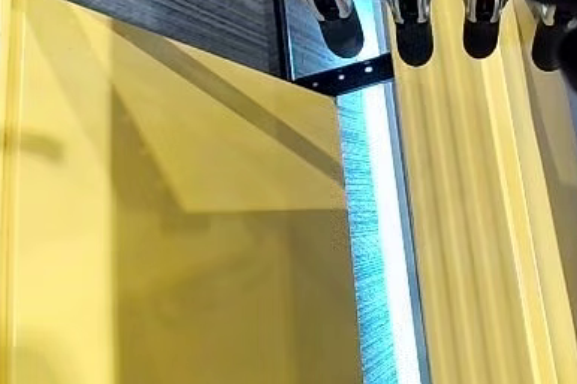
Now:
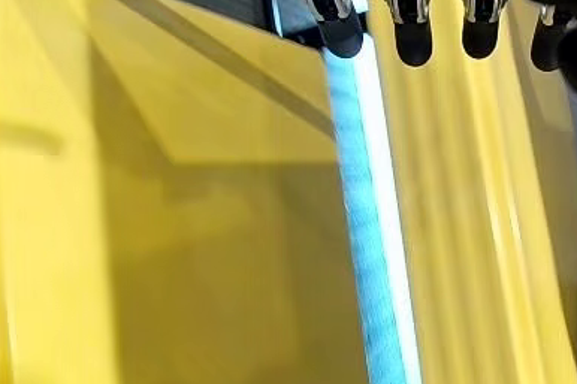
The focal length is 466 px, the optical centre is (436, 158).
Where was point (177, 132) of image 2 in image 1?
[188, 178]
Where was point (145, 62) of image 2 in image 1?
[162, 108]
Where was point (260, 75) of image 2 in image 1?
[272, 121]
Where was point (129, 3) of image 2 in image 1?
[151, 51]
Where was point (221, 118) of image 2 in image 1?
[232, 164]
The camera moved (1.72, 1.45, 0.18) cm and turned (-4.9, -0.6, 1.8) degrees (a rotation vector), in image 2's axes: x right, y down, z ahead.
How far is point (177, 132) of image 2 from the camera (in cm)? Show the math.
Match in image 1: (188, 178)
Lens distortion: small
With the camera's turn undone = (188, 178) rotated by (4.9, 0.6, -1.8) degrees = (195, 146)
Parallax in x = 195 − 177 = 18 px
Pixels from centre = 195 − 436 = -241 px
Depth = (focal length × move right − pixels from centre × move ahead) ÷ parallax = (466 × 1.72 − (-241) × 0.18) ÷ 18 = (801.52 − (-43.38)) ÷ 18 = 844.9 ÷ 18 = 46.9 cm
